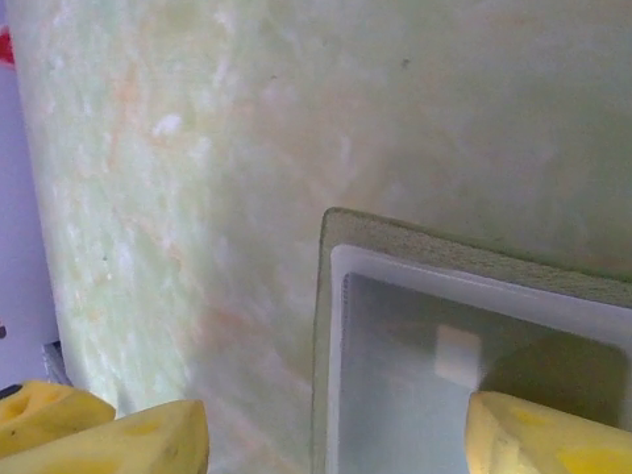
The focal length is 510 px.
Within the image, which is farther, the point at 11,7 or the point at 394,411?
the point at 11,7

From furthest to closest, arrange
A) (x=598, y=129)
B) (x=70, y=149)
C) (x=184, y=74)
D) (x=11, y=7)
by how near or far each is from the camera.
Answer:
(x=11, y=7) > (x=70, y=149) > (x=184, y=74) > (x=598, y=129)

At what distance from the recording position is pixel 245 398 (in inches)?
8.27

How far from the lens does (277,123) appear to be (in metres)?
0.155

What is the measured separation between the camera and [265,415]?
0.199 metres

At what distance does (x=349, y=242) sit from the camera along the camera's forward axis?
13.6 cm

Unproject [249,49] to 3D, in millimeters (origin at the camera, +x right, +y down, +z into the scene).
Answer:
(-21, -59, 159)

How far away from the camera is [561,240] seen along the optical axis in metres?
0.093

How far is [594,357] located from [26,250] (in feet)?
1.913

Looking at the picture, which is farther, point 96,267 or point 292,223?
point 96,267

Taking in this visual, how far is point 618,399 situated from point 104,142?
0.892 ft

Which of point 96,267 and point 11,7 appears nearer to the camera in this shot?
point 96,267

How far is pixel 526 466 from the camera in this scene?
67 millimetres

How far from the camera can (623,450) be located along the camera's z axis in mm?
69

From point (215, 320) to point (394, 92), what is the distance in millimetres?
136

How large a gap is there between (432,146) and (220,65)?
93 mm

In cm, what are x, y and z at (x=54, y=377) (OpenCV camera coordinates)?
(-28.3, 15.2, 56.3)

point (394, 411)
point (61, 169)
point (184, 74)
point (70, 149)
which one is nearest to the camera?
point (394, 411)

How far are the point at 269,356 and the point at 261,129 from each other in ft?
0.267

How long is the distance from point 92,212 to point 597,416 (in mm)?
311

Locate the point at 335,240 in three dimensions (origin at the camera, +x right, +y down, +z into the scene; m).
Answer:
(0.005, 0.001, 0.143)

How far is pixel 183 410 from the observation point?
3.37 inches

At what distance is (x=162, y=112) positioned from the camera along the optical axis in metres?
0.217
